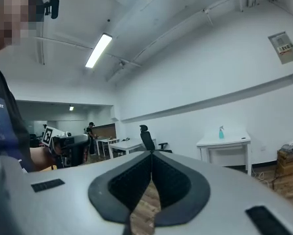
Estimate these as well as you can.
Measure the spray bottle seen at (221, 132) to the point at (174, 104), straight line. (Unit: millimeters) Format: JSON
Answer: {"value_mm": 1128}
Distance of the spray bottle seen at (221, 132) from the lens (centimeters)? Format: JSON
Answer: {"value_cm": 140.7}
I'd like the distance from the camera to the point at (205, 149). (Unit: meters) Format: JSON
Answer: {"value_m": 1.863}
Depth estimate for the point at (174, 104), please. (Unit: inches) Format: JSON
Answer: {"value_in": 85.8}
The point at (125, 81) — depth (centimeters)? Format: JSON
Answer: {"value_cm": 355.3}
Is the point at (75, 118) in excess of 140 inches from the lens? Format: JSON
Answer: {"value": true}
